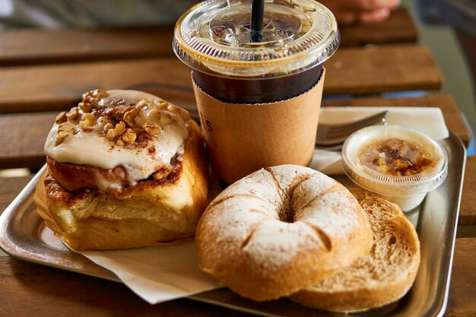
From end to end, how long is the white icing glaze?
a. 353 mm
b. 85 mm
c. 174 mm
b

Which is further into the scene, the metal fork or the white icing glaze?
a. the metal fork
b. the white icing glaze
a

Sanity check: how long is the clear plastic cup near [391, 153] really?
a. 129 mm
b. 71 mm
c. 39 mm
b

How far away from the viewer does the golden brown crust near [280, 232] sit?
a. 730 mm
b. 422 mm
b

